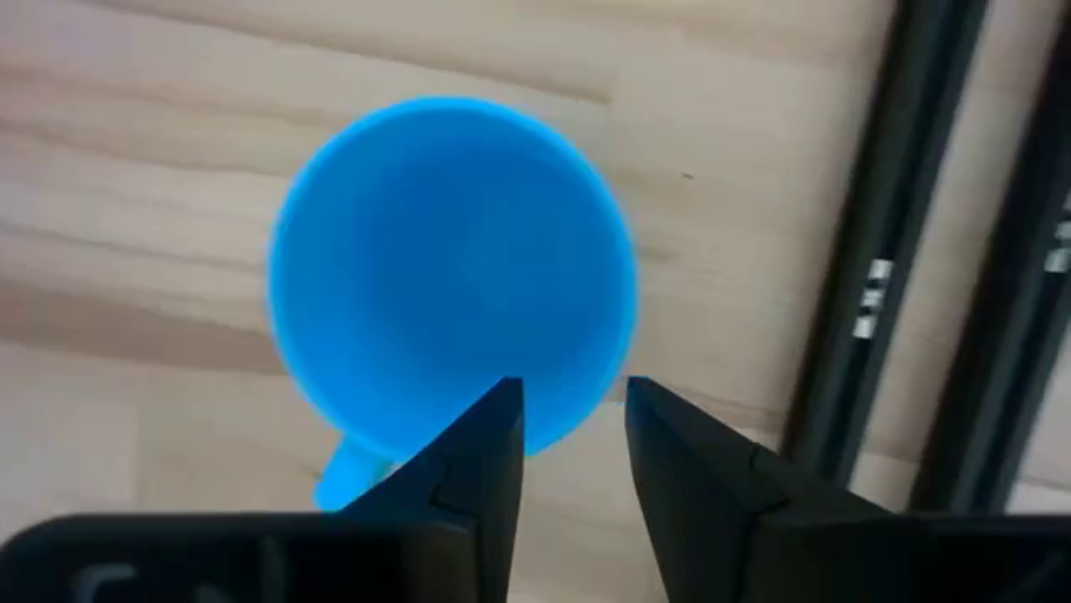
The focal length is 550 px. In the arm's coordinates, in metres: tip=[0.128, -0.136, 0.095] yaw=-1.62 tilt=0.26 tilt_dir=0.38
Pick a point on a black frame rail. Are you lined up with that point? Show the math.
Black frame rail: at (871, 252)
Spot straight below the gripper: (589, 316)
Gap right in the picture ≈ 0.103 m
Gap up in the picture ≈ 0.027 m
Picture right, in the arm's axes = (cos(yaw), sin(yaw)) = (cos(-1.62), sin(-1.62)) = (-0.049, -0.999)
Picture up, in the arm's axes = (-sin(yaw), cos(yaw)) = (0.999, -0.049)
Move = gap right × picture right + gap up × picture up = 0.103 × (-0.049, -0.999) + 0.027 × (0.999, -0.049) = (0.022, -0.104) m
Target = tip + move = (0.128, -0.136) + (0.022, -0.104) = (0.150, -0.240) m
Length of the move = √(0.022² + (-0.104)²) = 0.106 m
Lined up (within 0.02 m)? 0.106 ≥ 0.02, so no
